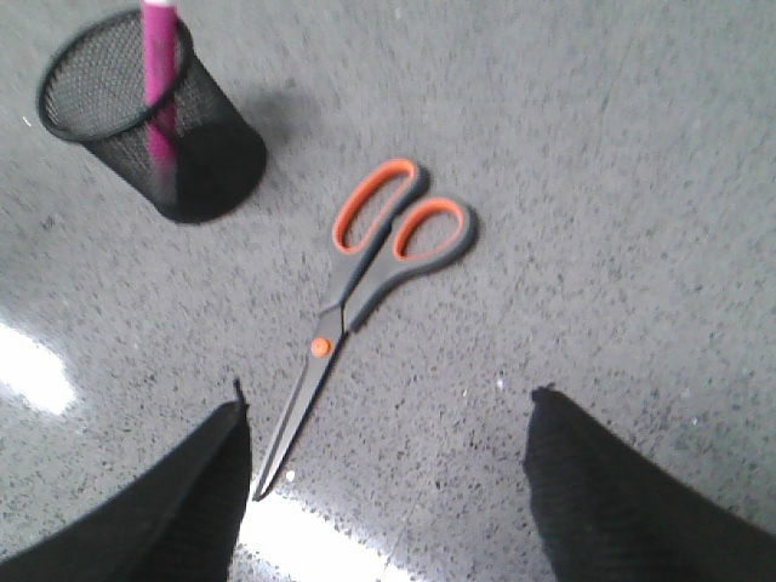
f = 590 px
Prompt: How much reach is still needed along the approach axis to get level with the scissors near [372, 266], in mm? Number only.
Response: 201

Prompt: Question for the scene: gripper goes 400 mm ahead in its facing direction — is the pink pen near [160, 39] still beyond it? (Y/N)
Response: N.

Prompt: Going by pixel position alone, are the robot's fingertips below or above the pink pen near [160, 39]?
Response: Below.

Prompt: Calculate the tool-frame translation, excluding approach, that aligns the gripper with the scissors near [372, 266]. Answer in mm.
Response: 8 left, 34 down

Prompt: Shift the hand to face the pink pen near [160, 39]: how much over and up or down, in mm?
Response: 116 left, 78 up

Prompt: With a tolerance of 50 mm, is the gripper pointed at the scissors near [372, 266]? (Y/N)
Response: Y.

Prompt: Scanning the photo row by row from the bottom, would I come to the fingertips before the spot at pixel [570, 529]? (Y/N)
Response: N.

